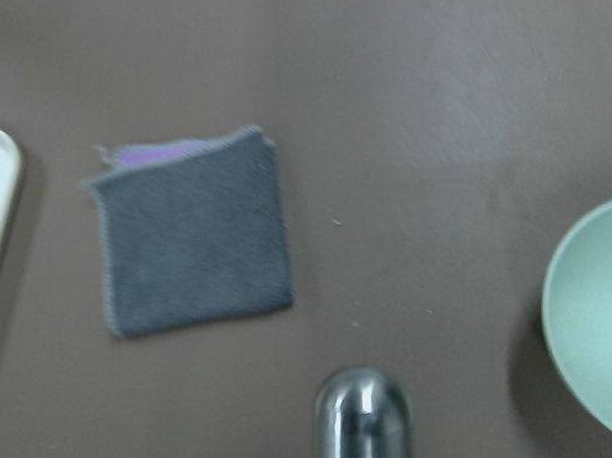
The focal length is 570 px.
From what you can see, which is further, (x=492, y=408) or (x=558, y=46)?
(x=558, y=46)

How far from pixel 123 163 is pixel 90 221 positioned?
47 mm

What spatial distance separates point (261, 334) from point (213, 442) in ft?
0.230

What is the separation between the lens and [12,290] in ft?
1.295

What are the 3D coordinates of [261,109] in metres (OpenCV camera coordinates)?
(-0.032, -0.086, 0.409)

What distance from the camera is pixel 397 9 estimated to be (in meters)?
0.417

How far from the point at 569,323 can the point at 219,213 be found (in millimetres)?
226

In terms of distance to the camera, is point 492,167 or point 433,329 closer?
point 433,329

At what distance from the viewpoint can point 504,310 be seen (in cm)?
34.7

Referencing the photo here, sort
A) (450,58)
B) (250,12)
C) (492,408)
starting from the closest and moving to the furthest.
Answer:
(492,408) → (450,58) → (250,12)

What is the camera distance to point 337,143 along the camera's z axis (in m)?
0.394

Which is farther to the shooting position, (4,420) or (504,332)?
(4,420)

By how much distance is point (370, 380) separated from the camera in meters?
0.147

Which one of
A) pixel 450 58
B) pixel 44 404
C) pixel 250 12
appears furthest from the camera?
pixel 250 12

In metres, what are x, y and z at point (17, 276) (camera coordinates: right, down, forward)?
(-0.200, 0.033, 0.397)

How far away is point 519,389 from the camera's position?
0.332 m

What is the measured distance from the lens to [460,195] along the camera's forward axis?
1.218 ft

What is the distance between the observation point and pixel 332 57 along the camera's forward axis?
0.413m

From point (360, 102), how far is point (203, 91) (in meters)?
0.117

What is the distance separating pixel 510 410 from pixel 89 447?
257 millimetres

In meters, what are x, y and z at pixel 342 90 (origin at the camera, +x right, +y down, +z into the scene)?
(0.026, -0.099, 0.405)

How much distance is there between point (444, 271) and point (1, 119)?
34.8cm

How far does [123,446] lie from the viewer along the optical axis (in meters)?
0.354
